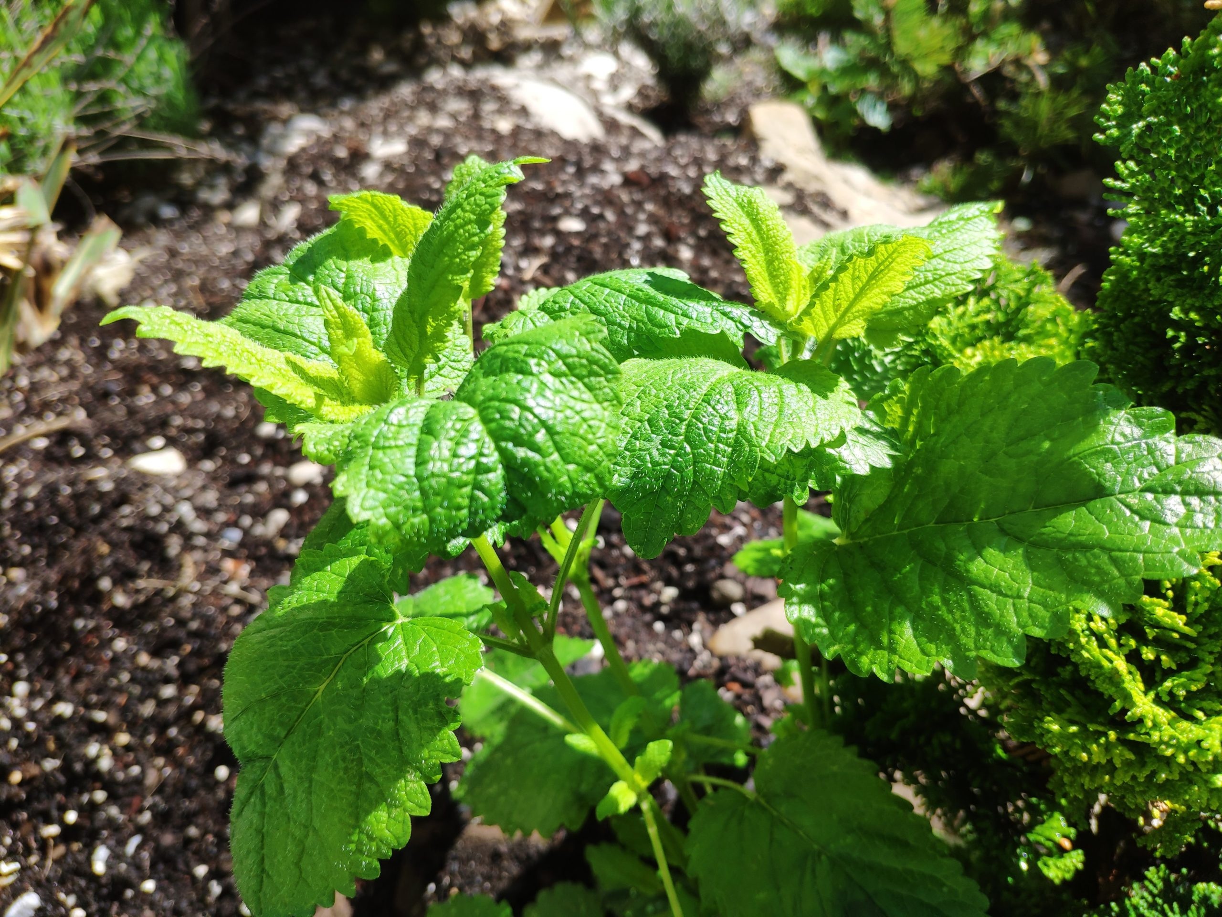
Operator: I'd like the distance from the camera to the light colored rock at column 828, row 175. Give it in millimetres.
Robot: Depth: 618 mm.
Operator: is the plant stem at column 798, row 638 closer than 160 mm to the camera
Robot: No.
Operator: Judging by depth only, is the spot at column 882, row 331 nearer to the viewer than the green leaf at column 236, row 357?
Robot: No.
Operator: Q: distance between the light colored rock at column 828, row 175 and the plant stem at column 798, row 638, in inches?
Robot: I get 16.0 in.
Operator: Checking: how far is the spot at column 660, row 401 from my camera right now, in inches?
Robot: Looks like 8.0 in.
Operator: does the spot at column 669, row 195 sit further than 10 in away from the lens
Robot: Yes.
